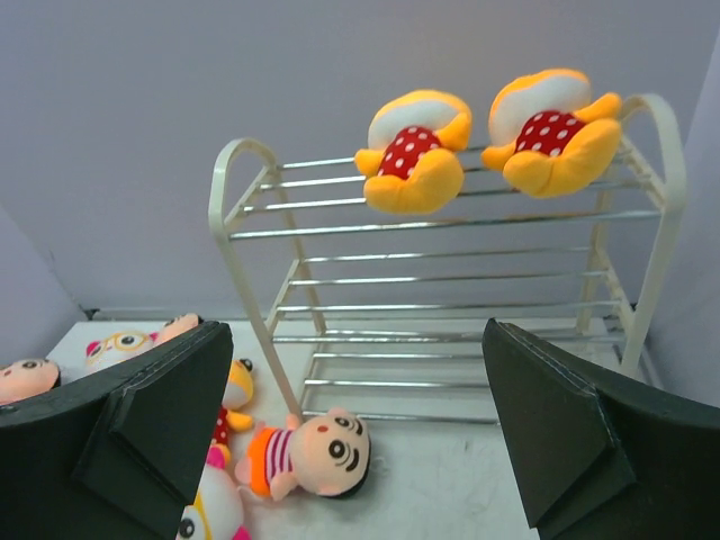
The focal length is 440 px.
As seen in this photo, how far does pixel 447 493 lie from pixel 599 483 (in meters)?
0.562

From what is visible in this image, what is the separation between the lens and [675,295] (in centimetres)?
64.6

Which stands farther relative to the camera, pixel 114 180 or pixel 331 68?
pixel 114 180

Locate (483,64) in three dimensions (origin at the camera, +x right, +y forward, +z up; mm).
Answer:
(161, 566, 262)

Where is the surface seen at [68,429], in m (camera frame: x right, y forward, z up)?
(-0.045, 0.068, -0.025)

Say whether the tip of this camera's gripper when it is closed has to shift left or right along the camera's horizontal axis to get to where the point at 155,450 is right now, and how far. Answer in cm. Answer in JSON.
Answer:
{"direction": "left", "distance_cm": 4.1}

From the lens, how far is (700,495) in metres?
0.055

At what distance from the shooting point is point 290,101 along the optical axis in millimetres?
642

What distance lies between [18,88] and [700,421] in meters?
0.930

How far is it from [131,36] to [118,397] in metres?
0.701

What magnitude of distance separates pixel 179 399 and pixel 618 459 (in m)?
0.092

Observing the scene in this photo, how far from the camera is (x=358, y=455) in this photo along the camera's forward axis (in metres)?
0.558

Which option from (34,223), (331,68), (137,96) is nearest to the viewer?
(331,68)

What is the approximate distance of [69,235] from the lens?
0.906 m

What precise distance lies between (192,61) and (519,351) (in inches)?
26.22

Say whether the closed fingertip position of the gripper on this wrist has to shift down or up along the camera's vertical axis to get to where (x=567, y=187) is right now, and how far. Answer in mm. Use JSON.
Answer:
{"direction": "up", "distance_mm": 93}

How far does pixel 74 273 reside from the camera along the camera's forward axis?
0.984 m

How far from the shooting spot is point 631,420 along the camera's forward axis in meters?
0.068

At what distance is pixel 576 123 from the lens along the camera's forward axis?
1.321ft

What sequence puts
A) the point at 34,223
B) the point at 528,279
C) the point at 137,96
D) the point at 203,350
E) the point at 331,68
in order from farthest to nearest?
the point at 34,223, the point at 528,279, the point at 137,96, the point at 331,68, the point at 203,350

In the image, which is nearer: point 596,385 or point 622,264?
point 596,385

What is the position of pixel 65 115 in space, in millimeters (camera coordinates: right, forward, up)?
(-482, 723, 253)

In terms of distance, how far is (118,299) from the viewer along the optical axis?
1017 millimetres

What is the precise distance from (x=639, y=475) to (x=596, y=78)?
0.619 metres

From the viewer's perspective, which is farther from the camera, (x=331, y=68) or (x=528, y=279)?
(x=528, y=279)

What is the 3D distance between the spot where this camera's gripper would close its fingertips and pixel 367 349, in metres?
0.654

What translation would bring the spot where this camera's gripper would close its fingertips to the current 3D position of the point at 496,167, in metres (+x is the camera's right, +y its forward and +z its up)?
(0.149, 0.315, 0.125)
